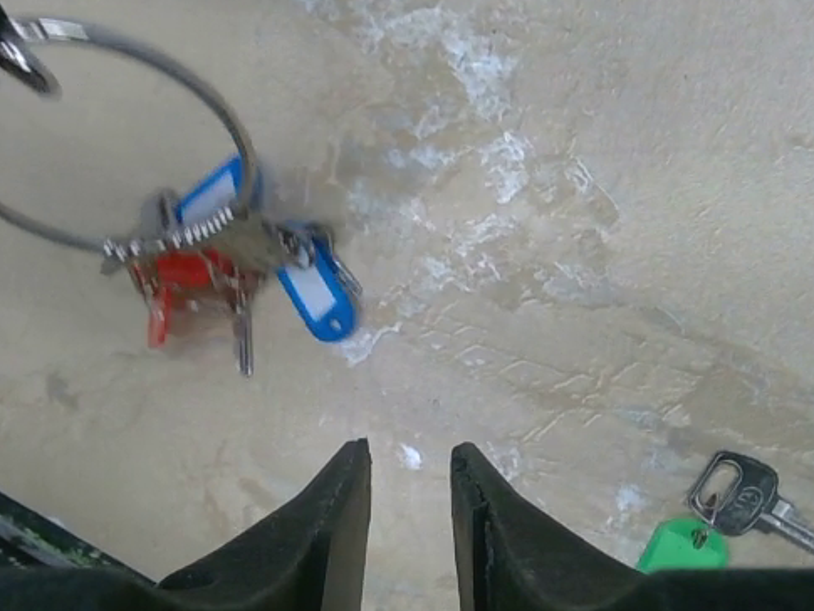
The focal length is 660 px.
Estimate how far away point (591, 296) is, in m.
0.21
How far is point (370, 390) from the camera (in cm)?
24.5
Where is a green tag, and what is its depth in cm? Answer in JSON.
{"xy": [685, 541], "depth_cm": 20.2}
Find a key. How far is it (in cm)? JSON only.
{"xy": [732, 494], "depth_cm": 19.7}
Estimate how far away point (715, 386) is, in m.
0.20
